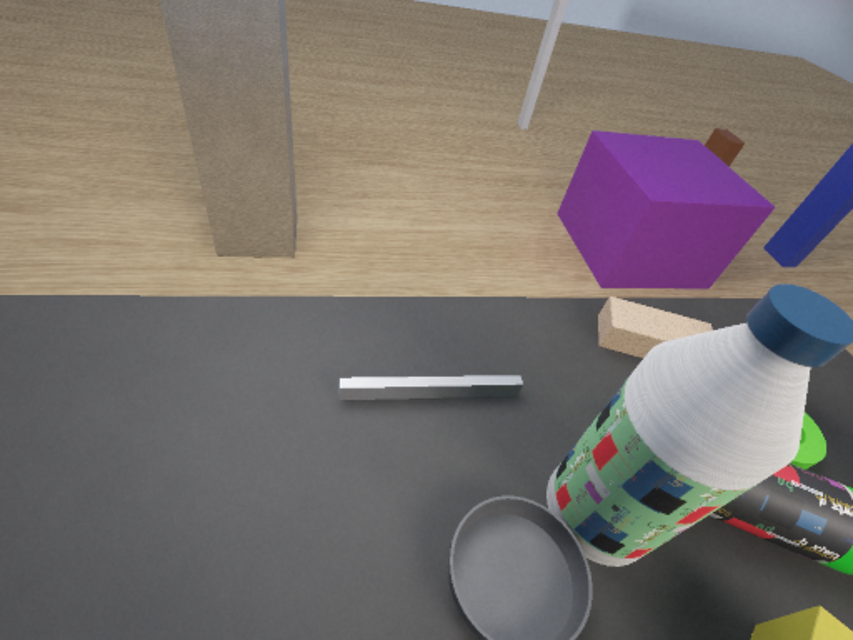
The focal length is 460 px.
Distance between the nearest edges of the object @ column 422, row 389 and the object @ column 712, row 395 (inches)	2.3
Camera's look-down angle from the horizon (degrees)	46
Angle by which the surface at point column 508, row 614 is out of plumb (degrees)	90
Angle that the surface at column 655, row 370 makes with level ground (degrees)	60
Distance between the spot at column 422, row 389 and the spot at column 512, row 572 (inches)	4.9
